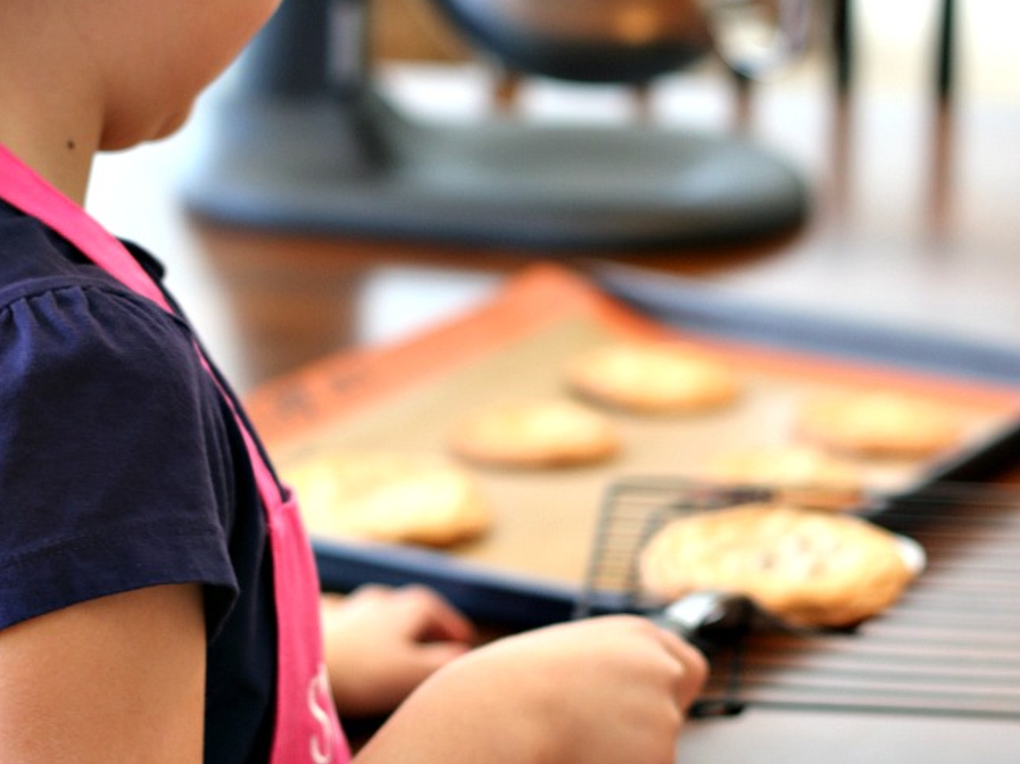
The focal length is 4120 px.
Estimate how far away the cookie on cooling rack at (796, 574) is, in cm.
169.4
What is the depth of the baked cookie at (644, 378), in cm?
195.5
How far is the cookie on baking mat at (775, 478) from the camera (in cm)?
185.6
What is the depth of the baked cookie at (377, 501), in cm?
181.5
